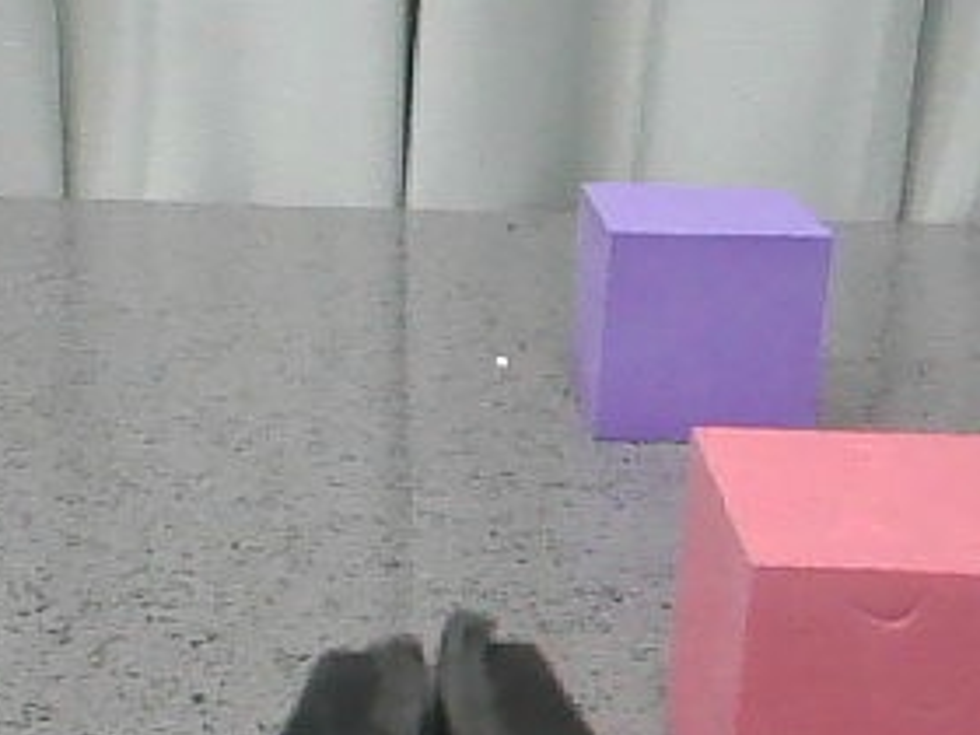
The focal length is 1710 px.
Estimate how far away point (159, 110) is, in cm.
72.1
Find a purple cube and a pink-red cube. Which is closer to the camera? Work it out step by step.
Purple cube: at (698, 281), depth: about 45.9 cm
Pink-red cube: at (901, 617), depth: about 26.0 cm
Comparison: 26.0 < 45.9
Closer: pink-red cube
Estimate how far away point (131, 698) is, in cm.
33.2
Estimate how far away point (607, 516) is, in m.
0.42
